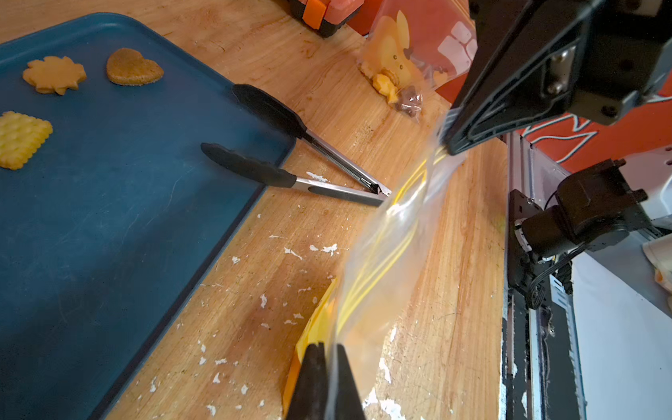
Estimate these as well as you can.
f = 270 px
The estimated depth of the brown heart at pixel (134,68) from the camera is 28.3 cm.
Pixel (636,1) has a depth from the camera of 13.5 cm.
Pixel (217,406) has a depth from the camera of 19.7 cm.
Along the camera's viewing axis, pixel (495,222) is 43.9 cm out.
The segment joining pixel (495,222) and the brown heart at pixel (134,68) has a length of 52.7 cm.
